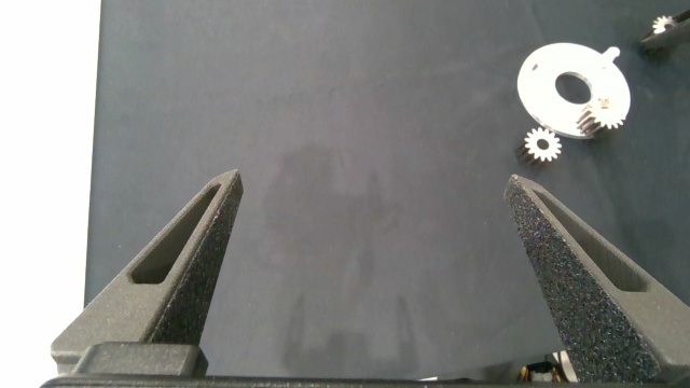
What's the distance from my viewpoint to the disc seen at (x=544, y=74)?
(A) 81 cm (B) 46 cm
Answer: B
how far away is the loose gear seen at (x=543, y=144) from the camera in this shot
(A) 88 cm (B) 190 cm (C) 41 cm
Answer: C
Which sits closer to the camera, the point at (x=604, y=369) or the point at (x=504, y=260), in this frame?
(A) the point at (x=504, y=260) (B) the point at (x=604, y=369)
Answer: B
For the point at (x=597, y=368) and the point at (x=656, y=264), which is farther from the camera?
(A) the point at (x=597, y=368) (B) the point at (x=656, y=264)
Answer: B
